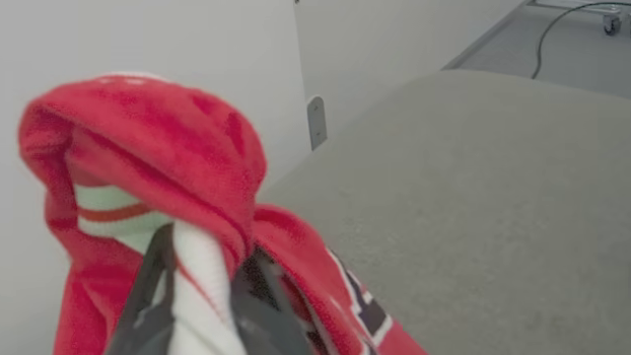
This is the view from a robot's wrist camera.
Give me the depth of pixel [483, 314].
16.0 inches
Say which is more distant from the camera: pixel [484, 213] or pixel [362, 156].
pixel [362, 156]
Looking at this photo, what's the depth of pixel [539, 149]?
22.1 inches
